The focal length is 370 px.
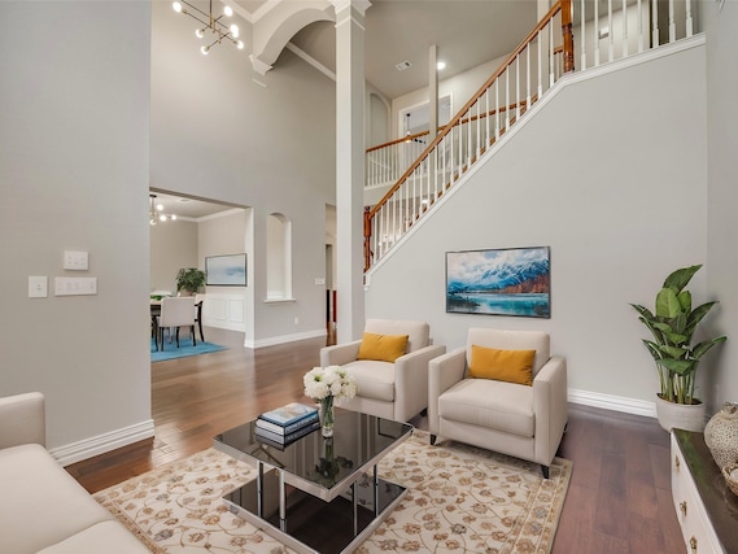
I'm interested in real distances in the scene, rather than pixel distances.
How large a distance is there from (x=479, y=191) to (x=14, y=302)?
4040mm

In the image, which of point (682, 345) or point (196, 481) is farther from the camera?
point (682, 345)

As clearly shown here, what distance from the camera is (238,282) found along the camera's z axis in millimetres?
7948

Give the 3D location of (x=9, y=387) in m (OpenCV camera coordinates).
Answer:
(-2.23, 0.68, 2.26)

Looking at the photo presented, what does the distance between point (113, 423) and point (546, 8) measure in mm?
6482

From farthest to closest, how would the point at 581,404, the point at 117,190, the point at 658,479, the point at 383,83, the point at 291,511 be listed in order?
the point at 383,83, the point at 581,404, the point at 117,190, the point at 658,479, the point at 291,511

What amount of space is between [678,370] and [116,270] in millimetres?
4157

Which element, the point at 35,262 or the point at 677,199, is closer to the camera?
the point at 35,262

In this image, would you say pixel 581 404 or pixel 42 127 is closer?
pixel 42 127

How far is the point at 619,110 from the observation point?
11.0ft

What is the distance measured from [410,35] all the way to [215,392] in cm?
648

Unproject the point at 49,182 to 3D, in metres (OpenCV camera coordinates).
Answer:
(-2.11, -0.63, 2.41)

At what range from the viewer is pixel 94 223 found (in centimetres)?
260

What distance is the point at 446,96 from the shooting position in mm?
7974

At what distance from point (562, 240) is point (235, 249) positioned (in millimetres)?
7290

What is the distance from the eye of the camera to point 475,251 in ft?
13.4

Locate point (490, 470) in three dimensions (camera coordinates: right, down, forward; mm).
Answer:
(782, 1237, 2346)

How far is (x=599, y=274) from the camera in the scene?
340 cm

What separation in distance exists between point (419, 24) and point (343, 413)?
6.41 m

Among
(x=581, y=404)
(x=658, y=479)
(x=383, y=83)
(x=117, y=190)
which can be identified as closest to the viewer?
(x=658, y=479)

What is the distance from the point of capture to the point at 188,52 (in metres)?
5.34

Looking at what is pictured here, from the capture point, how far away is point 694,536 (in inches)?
57.3

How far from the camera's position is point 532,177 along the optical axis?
3.76m
